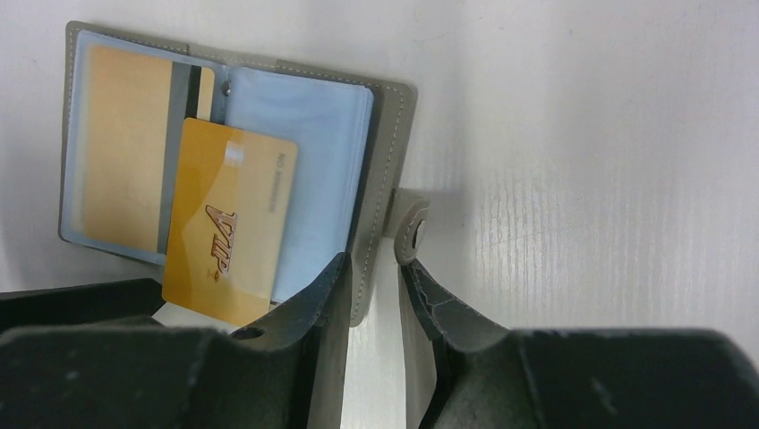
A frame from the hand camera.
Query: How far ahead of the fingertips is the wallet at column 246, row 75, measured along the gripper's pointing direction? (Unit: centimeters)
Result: ~6.3 centimeters
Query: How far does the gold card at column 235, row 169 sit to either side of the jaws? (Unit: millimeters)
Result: Left: 57 millimeters
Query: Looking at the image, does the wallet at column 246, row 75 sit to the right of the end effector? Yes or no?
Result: No
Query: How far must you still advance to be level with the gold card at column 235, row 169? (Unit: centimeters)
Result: ~3.5 centimeters
